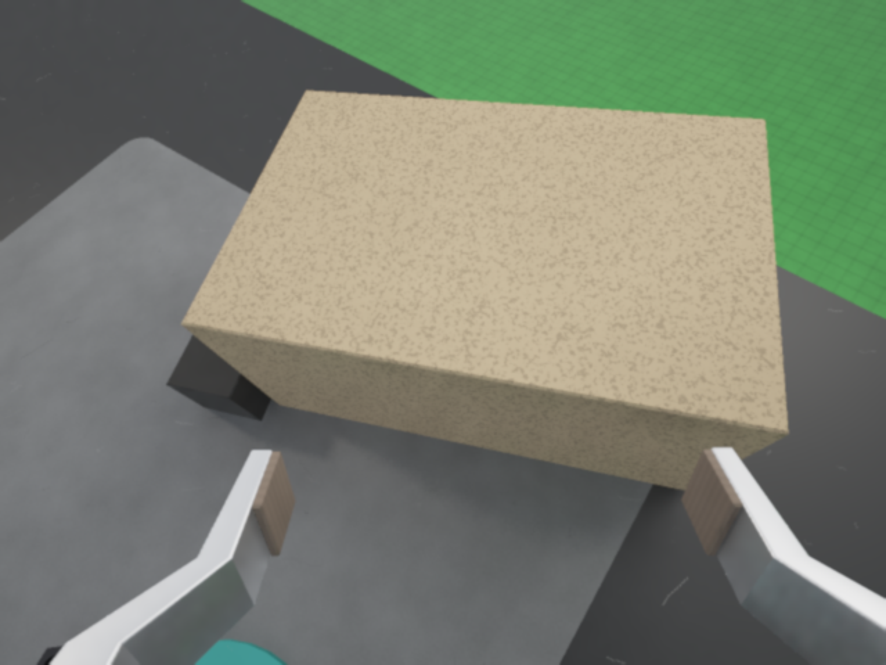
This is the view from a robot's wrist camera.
Fingertips to the box near (512, 280), what's the distance?
A) 313 millimeters B) 108 millimeters C) 184 millimeters D) 63 millimeters
D) 63 millimeters
Is the block near (216, 383) less than 300 millimeters away from the gripper tips or not?
A) No B) Yes
B) Yes
If I'm looking through this camera, how far away is the point at (54, 222)?
A) 186 millimeters B) 319 millimeters
B) 319 millimeters
Please estimate how far the point at (741, 338) lies ahead of the gripper tips along its pointing axis.
A) 68 millimeters B) 314 millimeters C) 146 millimeters D) 31 millimeters
D) 31 millimeters
hmm, the point at (36, 158)... left of my hand or right?
A) left B) right
A) left
Does the end effector have to travel left to line up with the point at (741, 338)?
A) Yes B) No
B) No
The point at (54, 222) on the left side of the tool?
A) No B) Yes
B) Yes
